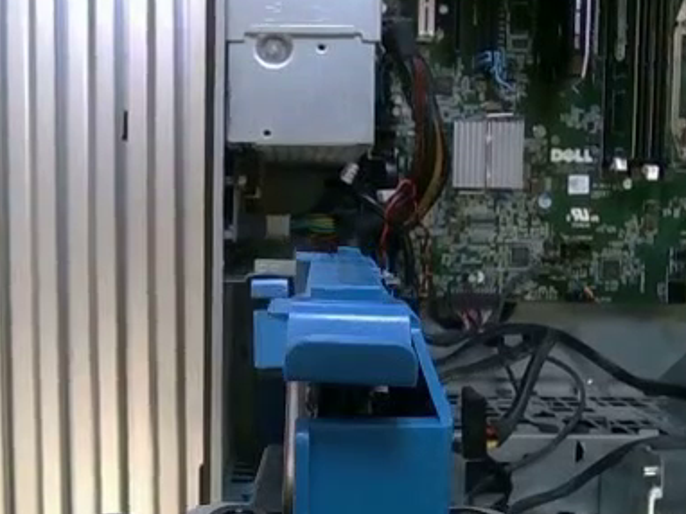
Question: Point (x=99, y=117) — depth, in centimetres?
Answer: Somewhere near 45.3 cm.

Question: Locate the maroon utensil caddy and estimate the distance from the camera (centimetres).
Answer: I'd need a view that shows the maroon utensil caddy, and this one doesn't.

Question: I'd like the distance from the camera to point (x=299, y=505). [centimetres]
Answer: Depth: 10.5 cm.

